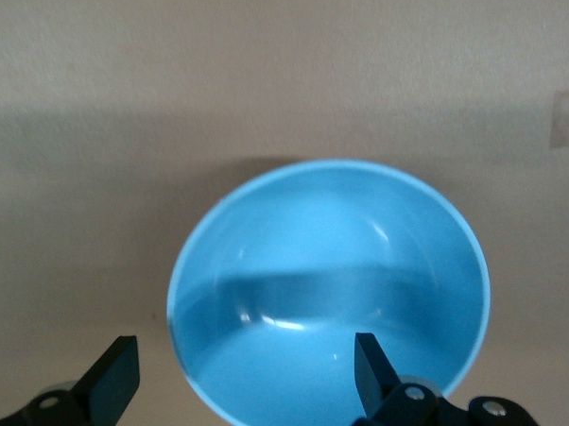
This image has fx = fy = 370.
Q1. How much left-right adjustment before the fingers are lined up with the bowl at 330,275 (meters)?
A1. right: 0.042 m

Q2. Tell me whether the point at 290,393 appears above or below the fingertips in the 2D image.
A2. below

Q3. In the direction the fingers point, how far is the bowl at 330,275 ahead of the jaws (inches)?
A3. about 1.5 in

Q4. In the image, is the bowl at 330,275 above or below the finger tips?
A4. above

